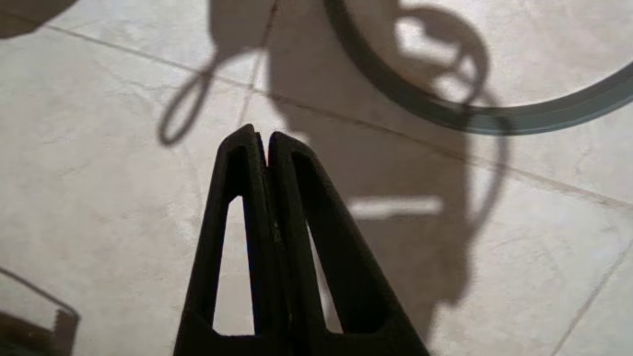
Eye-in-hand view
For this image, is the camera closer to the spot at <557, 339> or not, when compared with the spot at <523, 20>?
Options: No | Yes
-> No
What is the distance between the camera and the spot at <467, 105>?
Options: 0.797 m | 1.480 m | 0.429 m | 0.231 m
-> 0.429 m
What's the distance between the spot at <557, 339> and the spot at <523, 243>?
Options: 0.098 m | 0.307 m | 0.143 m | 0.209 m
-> 0.098 m
